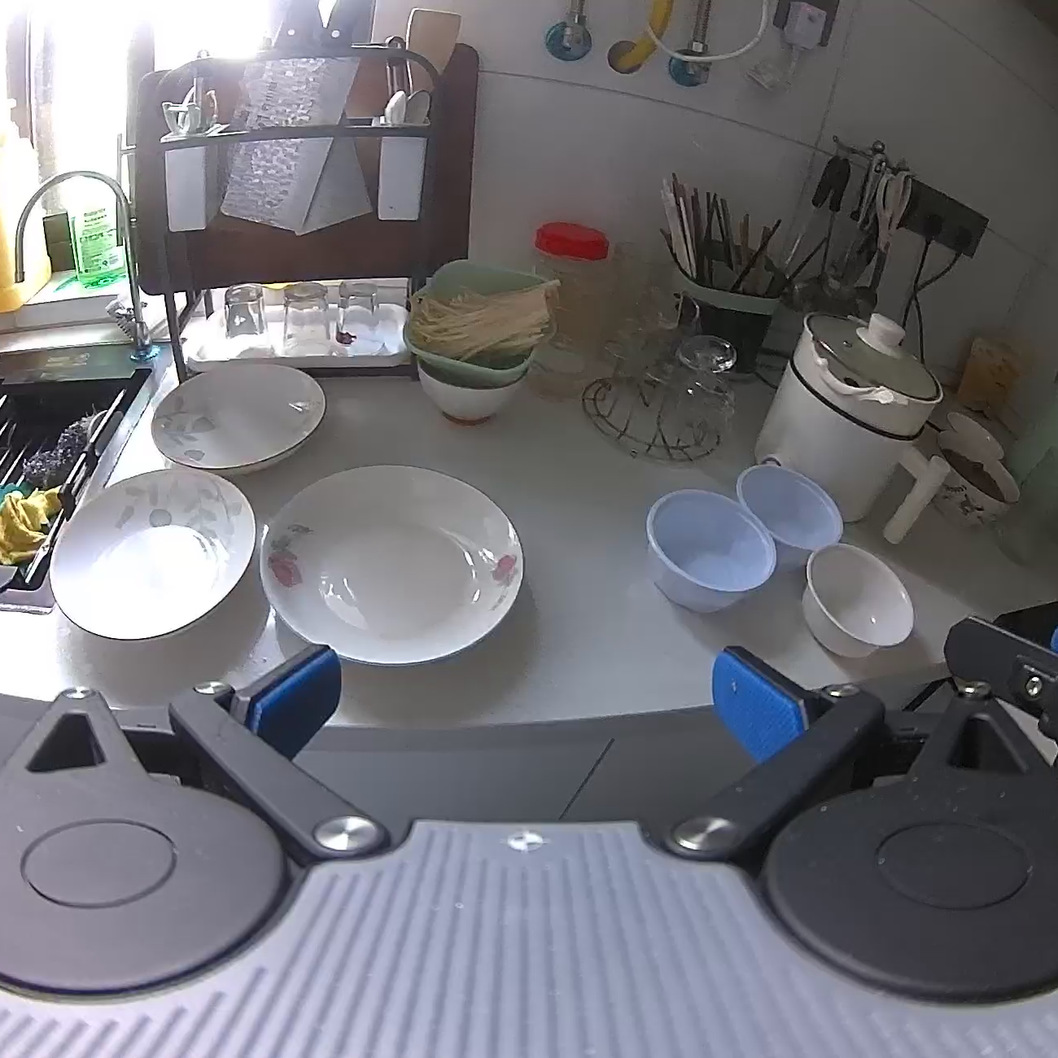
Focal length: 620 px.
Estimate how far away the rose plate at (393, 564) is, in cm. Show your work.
Actual span ≈ 20.3 cm
Edges: (260, 565), (524, 565)
Apparent span = 524 − 260 = 264 px
Depth = focal length × actual span ÷ apparent span = 620 × 20.3 ÷ 264 = 47.7 cm
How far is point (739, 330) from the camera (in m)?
0.777
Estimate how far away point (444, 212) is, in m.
0.651
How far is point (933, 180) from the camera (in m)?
0.725
